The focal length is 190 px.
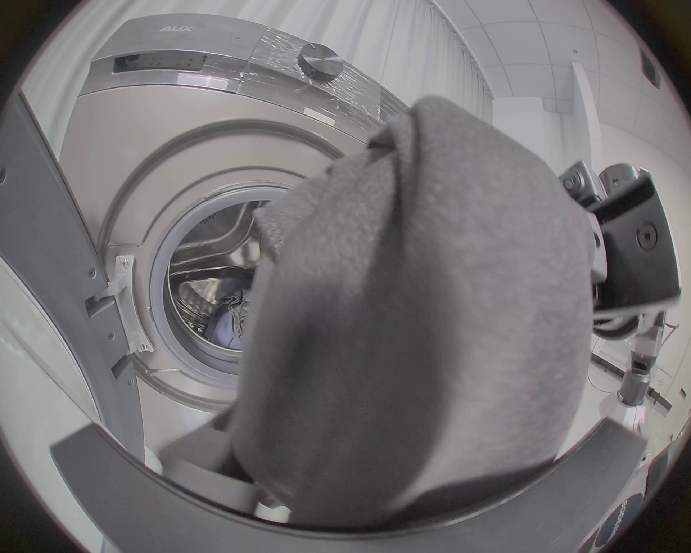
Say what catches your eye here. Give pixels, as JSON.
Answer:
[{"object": "garment", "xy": [418, 324]}]

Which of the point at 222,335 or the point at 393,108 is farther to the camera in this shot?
the point at 222,335

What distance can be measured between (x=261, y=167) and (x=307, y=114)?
87mm

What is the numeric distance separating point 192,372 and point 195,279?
0.981 feet

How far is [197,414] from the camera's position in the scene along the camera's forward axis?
223mm

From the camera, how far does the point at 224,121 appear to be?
0.138 metres

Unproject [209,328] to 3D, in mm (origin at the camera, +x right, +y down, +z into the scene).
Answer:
(-351, 137, 412)

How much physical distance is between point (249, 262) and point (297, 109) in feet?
1.311

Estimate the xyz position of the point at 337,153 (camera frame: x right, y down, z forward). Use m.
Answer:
(-0.009, -0.164, 0.222)

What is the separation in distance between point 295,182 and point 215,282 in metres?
0.393

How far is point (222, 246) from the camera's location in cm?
42.0

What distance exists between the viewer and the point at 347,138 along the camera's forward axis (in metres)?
0.217

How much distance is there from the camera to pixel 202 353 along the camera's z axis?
25.4cm

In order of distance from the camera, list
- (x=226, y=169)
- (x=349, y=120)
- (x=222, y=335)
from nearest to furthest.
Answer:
1. (x=226, y=169)
2. (x=349, y=120)
3. (x=222, y=335)

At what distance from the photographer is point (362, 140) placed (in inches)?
9.01

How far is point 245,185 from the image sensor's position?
18.2 centimetres

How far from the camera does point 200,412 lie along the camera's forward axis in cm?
22.6

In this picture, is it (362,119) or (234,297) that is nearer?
(362,119)
